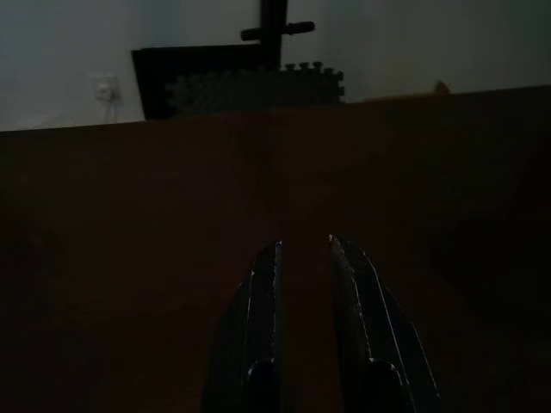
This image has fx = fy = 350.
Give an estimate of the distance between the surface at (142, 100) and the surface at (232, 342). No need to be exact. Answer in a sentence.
The distance of the surface at (142, 100) from the surface at (232, 342) is about 1156 millimetres.
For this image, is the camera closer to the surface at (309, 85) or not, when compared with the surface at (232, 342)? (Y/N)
N
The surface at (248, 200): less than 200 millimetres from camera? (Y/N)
N
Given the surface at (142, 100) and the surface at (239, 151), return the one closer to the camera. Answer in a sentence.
Checking the surface at (142, 100) against the surface at (239, 151), the one with less depth is the surface at (239, 151).
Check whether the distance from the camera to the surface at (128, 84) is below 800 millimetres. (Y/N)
N
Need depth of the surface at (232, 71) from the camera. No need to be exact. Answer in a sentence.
The camera sees the surface at (232, 71) at a depth of 988 millimetres.
